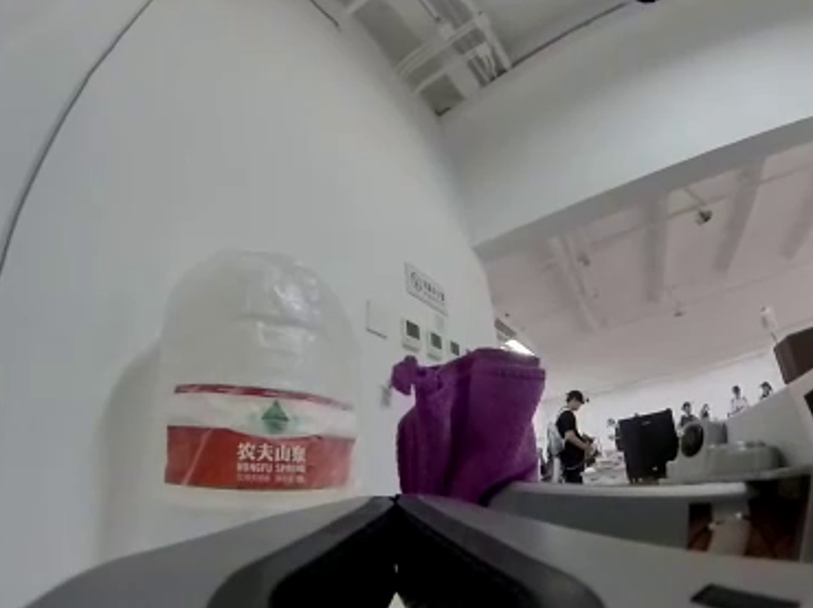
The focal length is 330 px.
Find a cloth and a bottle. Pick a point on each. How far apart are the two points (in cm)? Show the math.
Cloth: pixel (462, 420), depth: about 12.2 cm
Bottle: pixel (262, 383), depth: about 31.5 cm
Difference across the image: about 15.7 cm
Depth difference = 31.5 - 12.2 = 19.3 cm
Distance = sqrt(difference across the image^2 + depth difference^2) = sqrt(15.7^2 + 19.3^2) = 24.9 cm
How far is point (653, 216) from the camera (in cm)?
299.9
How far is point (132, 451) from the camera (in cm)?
36.8
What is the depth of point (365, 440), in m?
0.738
